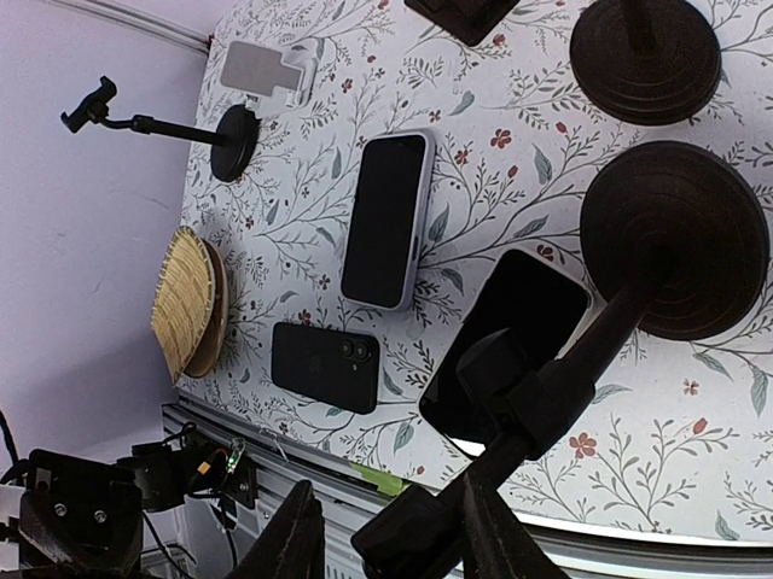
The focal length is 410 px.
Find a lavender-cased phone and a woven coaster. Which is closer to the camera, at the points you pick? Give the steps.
Lavender-cased phone: at (387, 217), depth ≈ 33.7 cm
Woven coaster: at (182, 303), depth ≈ 55.1 cm
Comparison: 33.7 < 55.1
Answer: lavender-cased phone
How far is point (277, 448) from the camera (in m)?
0.461
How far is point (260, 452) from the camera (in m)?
0.469
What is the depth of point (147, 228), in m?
0.655
